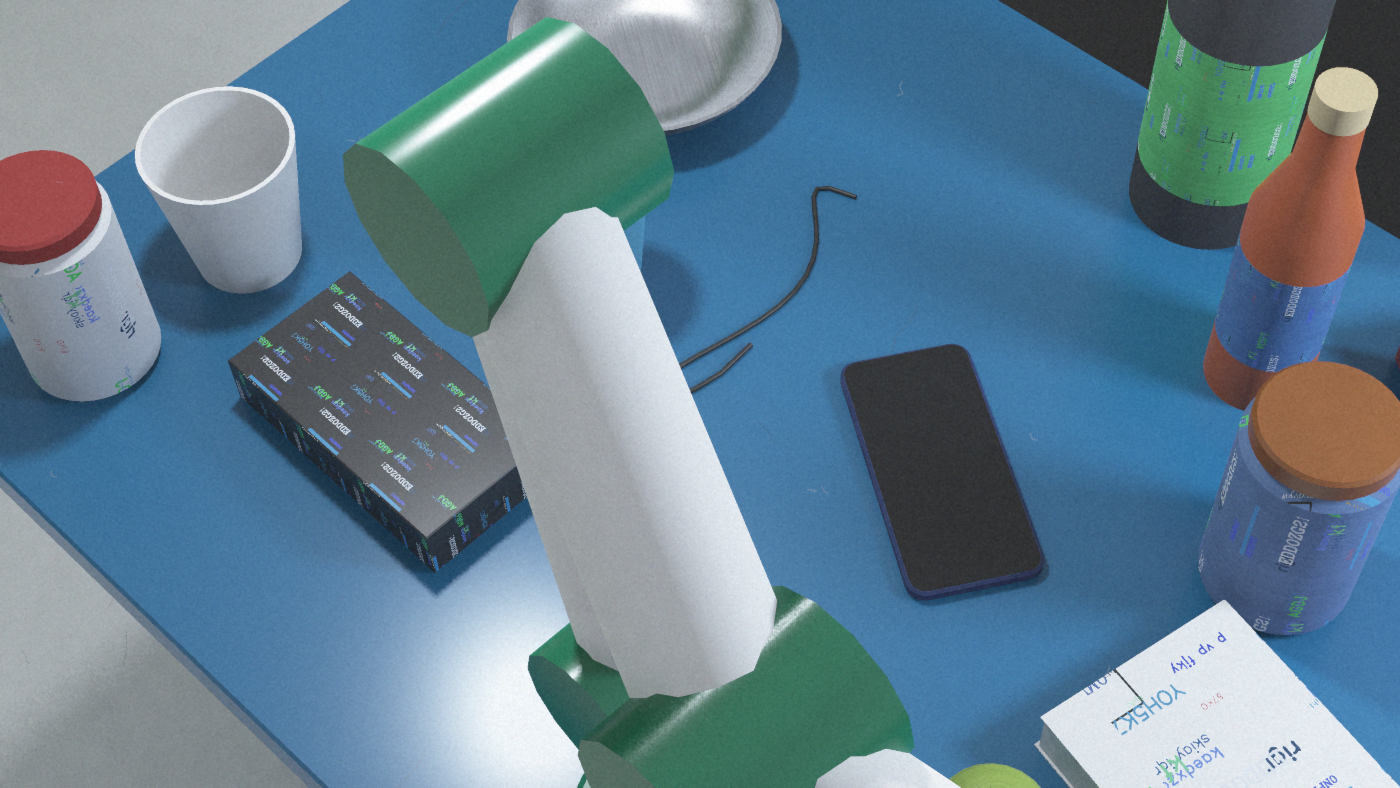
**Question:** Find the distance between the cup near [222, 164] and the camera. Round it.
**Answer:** 4 ft

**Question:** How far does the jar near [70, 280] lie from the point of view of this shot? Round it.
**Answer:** 4 ft

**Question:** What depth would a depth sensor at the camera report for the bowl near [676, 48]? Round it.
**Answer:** 4 ft

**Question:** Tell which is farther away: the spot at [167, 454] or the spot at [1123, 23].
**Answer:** The spot at [1123, 23]

